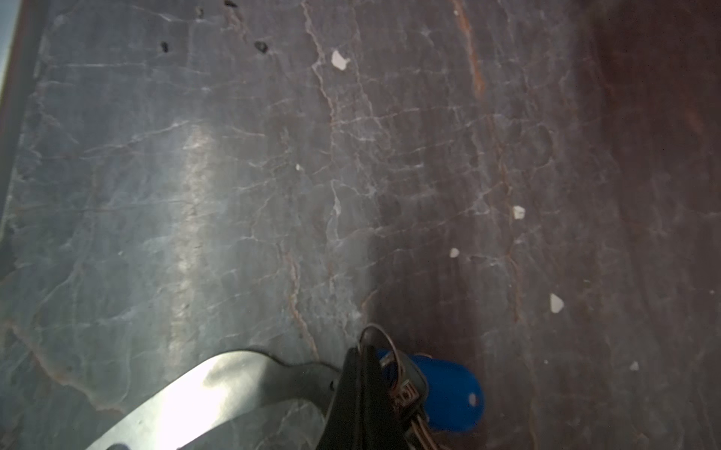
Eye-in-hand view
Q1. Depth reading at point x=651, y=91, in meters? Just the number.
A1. 0.165

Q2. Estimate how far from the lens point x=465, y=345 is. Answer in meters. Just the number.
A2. 0.118

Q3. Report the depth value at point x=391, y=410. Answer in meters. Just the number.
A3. 0.069

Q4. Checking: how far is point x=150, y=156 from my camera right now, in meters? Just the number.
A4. 0.098

